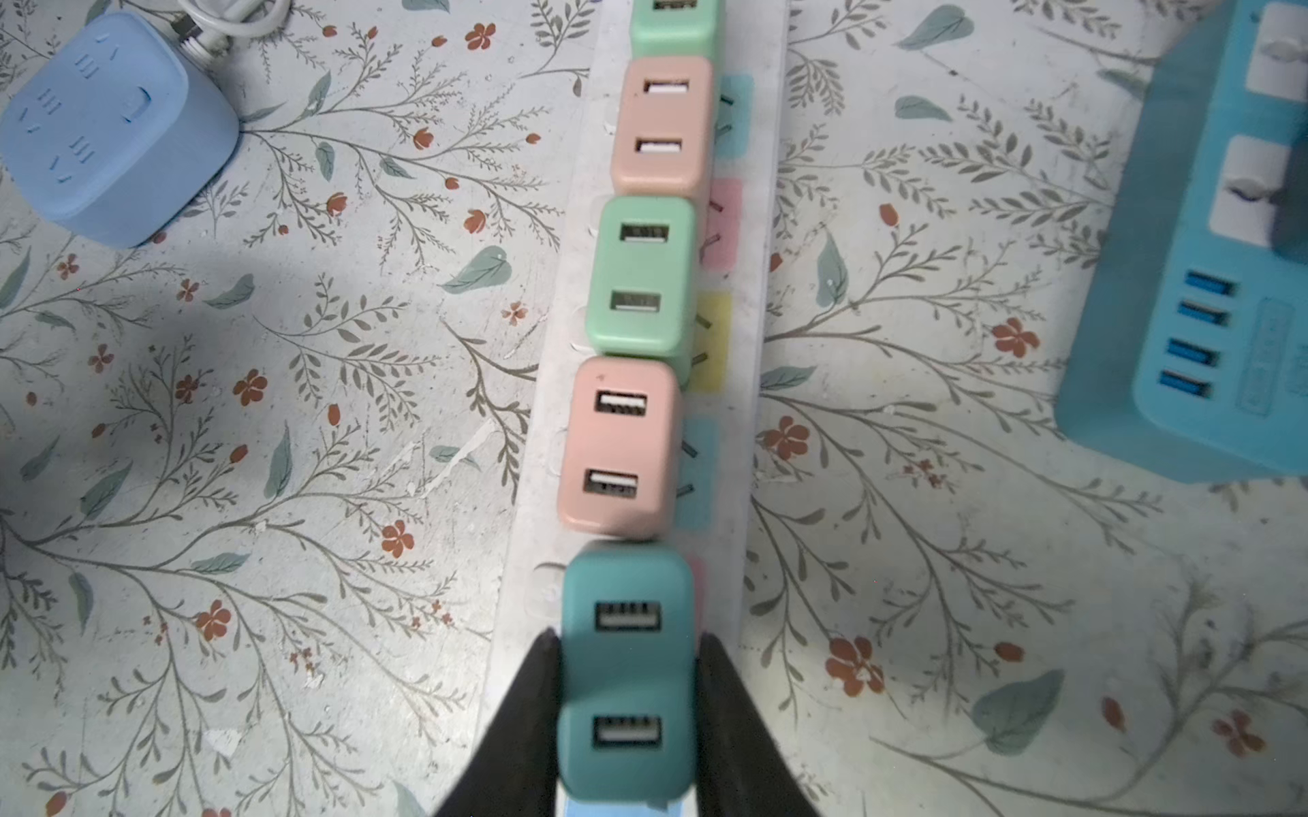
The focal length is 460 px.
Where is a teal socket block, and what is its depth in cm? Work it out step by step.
Position in the image: (629, 585)
Edge pixels: (563, 675), (693, 675)
Apparent span = 693 − 563 = 130 px
Actual span ≈ 2.4 cm
Distance from the camera = focal length × actual span ÷ apparent span = 460 × 2.4 ÷ 130 = 8.5 cm
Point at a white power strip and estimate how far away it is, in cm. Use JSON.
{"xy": [715, 481], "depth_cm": 14.8}
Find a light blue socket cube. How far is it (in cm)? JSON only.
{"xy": [120, 129], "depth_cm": 22.2}
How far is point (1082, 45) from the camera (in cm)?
18.9
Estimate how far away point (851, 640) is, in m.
0.159
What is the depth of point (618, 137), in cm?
12.5
